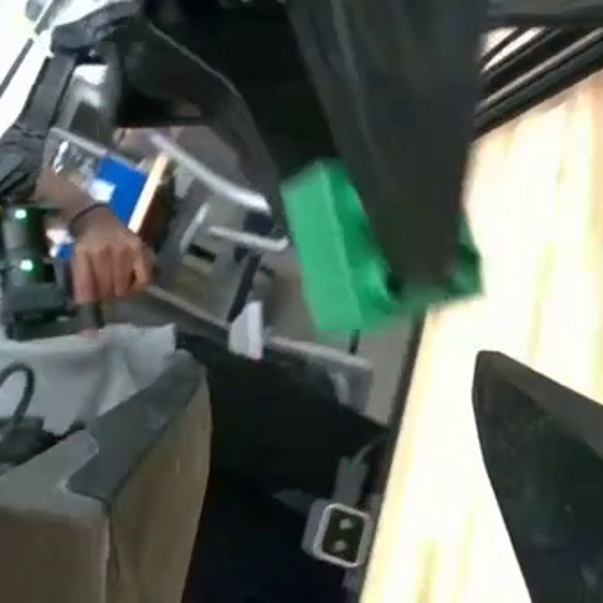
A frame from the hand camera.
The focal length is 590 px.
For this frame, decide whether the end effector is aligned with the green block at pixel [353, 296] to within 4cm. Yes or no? Yes
